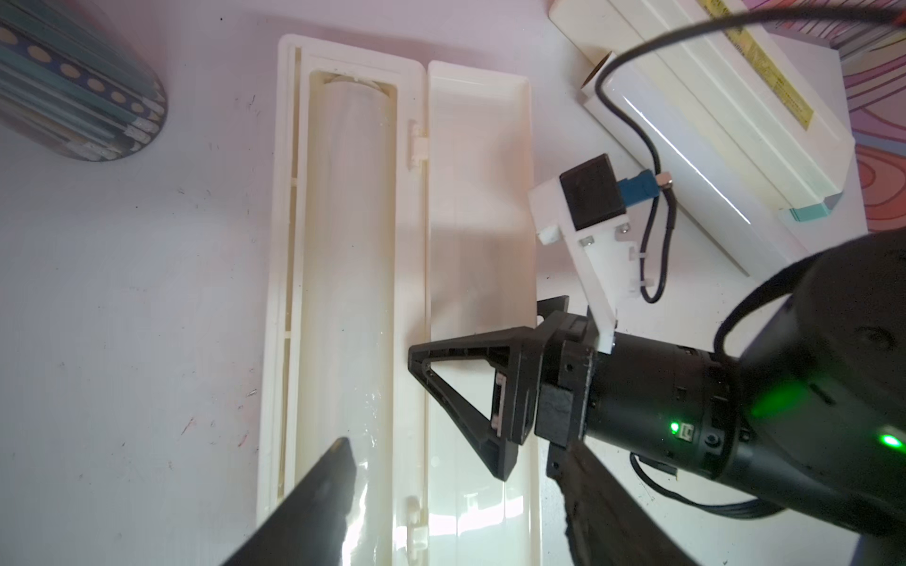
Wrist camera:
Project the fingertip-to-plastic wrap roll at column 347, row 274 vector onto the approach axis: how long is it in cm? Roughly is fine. 12 cm
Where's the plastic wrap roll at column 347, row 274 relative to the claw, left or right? left
